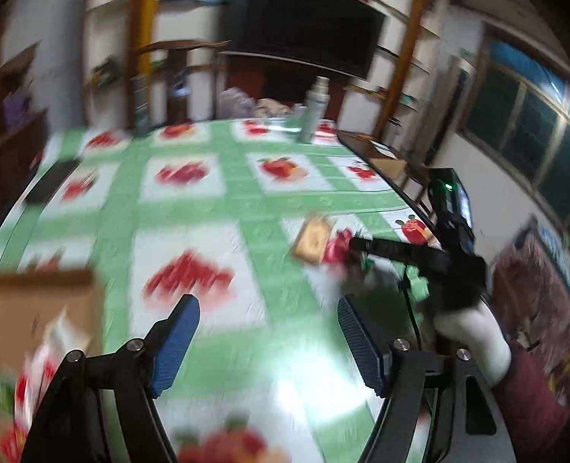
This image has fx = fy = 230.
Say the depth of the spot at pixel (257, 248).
Approximately 279 mm.
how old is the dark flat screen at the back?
can't tell from the photo
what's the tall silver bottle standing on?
It's standing on the table with the green and white patterned cover.
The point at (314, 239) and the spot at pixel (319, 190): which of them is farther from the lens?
The more distant is the spot at pixel (319, 190).
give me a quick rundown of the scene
An indoor room with a long table under a green and white checked cover with red fruit-like prints. A small tan item and a tall silver bottle are on it, with a cardboard box at the left and a wooden chair at the far end. On the right, a black gripper-like device is near the tan item, and two dark gripper fingers show at the bottom of the frame.
